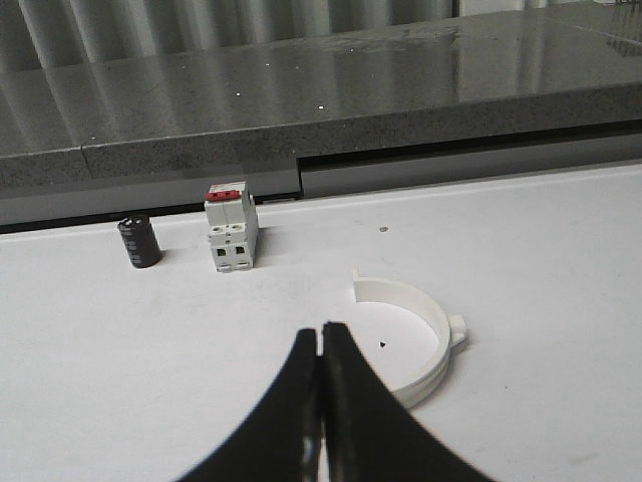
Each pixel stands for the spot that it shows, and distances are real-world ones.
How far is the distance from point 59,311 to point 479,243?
1.288 feet

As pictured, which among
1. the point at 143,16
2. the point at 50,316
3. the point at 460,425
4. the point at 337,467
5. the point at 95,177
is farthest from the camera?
the point at 143,16

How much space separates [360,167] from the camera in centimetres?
57.6

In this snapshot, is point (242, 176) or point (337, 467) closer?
point (337, 467)

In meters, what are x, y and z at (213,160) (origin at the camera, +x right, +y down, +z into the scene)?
(-0.116, -0.077, 0.550)

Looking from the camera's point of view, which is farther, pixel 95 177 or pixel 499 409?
pixel 95 177

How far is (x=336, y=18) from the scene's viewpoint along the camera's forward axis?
41.71 inches

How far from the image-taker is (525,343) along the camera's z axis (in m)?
0.350

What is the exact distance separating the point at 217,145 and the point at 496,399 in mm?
376

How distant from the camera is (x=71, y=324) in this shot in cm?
43.5

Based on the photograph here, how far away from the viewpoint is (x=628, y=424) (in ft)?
0.940

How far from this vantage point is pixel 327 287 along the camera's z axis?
0.436m

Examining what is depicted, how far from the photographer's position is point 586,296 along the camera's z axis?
0.385 meters

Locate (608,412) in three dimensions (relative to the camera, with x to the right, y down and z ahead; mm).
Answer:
(172, 108, 295)

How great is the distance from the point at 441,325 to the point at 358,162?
0.275 metres

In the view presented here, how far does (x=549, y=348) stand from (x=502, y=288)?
71mm

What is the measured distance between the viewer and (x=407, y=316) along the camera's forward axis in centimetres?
38.9

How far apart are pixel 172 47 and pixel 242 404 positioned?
3.131 feet

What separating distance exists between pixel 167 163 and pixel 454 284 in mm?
334

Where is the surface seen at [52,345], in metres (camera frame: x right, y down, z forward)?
(-0.220, 0.096, 0.413)

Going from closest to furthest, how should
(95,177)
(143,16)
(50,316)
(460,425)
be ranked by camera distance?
(460,425) → (50,316) → (95,177) → (143,16)

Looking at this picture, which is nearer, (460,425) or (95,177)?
(460,425)

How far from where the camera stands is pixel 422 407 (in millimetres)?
313
